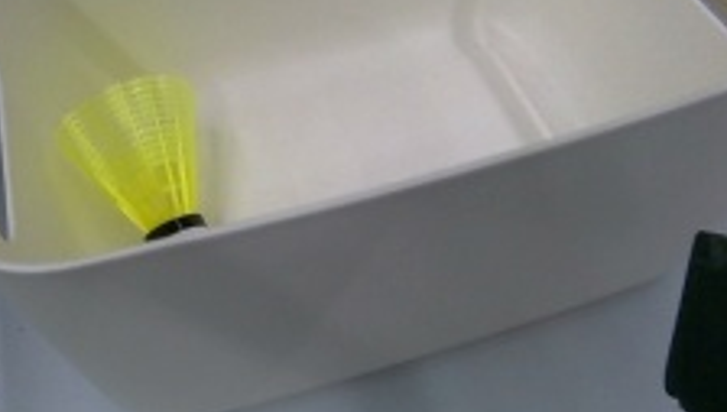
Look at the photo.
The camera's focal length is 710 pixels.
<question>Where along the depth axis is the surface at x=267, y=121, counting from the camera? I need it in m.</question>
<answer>Around 0.341 m.</answer>
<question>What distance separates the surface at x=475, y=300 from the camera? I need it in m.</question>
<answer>I'd estimate 0.233 m.</answer>
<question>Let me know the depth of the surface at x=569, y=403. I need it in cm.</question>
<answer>28.2 cm or so.</answer>
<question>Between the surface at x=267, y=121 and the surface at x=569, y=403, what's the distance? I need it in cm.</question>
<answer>Approximately 17.9 cm.</answer>
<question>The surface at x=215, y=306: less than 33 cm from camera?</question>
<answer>Yes</answer>
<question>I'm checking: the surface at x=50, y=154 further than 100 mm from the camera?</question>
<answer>Yes</answer>
